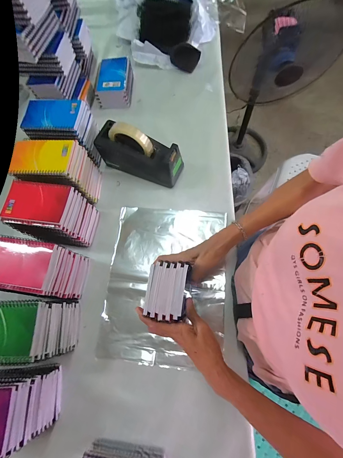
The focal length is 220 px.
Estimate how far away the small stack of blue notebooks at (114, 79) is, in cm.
65.8
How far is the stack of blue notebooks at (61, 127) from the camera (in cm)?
55.5
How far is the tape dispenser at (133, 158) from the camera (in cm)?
53.9
